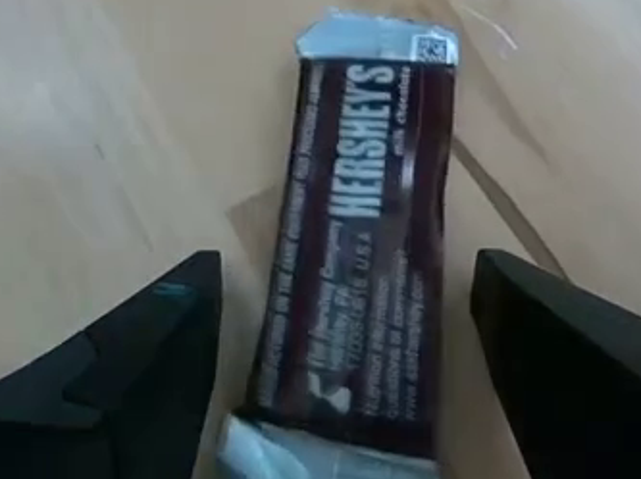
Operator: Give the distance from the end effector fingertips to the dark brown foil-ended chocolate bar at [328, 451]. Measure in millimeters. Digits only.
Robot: 35
